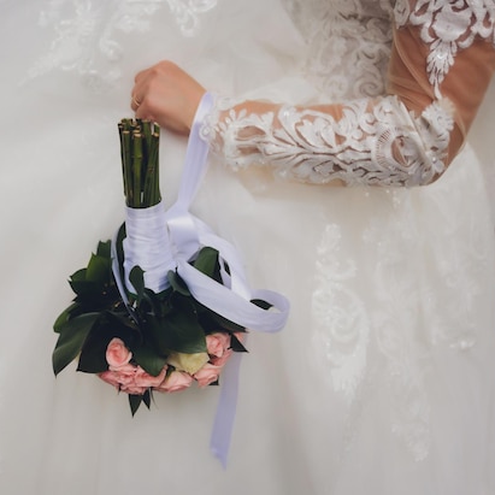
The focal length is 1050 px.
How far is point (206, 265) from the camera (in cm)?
117.3
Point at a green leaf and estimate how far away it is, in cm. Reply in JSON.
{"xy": [71, 340], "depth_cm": 111.4}
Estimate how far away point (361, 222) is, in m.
1.359
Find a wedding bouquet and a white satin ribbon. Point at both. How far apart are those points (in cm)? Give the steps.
Wedding bouquet: pixel (146, 295), depth ~ 113.5 cm
White satin ribbon: pixel (195, 281), depth ~ 114.1 cm
Gap across the image ~ 5.6 cm
Depth gap = 114.1 - 113.5 = 0.6 cm
Total distance = sqrt(gap across the image**2 + depth gap**2) = sqrt(5.6**2 + 0.6**2) = 5.6 cm
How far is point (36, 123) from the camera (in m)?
1.269
